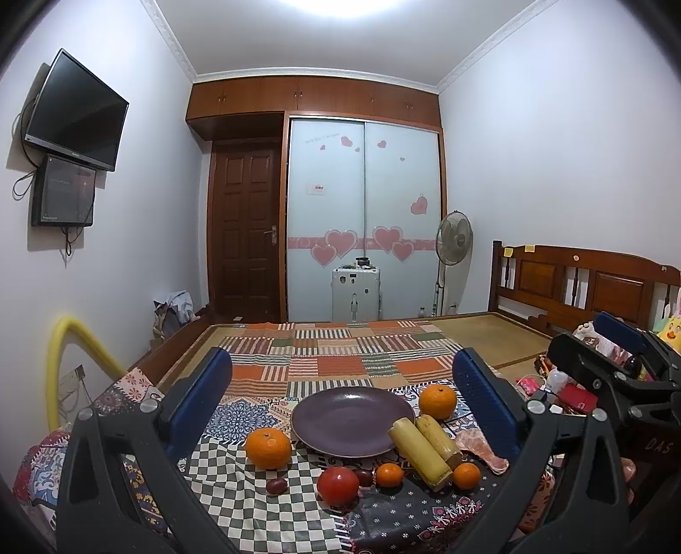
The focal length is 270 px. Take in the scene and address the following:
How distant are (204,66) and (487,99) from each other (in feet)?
8.409

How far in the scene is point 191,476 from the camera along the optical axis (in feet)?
0.767

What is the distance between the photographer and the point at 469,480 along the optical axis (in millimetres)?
214

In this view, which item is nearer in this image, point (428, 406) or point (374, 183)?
point (428, 406)

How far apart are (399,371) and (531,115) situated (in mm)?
1718

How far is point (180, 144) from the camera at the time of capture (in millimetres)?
1928

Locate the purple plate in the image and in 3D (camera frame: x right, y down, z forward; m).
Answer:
[342,406], at (0.003, 0.228, 0.430)

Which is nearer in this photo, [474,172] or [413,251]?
[474,172]

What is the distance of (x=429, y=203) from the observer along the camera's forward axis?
2.392 metres

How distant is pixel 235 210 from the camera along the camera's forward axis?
2.725 metres

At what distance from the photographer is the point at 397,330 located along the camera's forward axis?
1407 mm

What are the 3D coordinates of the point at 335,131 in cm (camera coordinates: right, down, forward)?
(-5.1, -135.5, 220.5)

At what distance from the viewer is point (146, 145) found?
137.1cm

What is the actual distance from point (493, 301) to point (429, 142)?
65.60 inches

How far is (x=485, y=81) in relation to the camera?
1.469 meters

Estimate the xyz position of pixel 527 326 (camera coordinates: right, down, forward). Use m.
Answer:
(1.165, 0.313, 1.332)

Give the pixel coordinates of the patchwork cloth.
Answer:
(256, 505)

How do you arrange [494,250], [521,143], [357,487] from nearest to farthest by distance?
[357,487] < [521,143] < [494,250]

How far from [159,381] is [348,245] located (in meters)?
1.891
